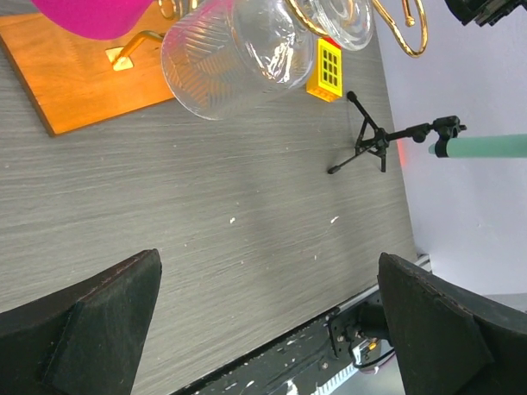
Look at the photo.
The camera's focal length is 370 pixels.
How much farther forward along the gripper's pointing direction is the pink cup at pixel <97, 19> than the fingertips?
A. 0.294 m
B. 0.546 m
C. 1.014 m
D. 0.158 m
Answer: D. 0.158 m
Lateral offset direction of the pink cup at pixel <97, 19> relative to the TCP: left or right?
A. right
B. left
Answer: B. left
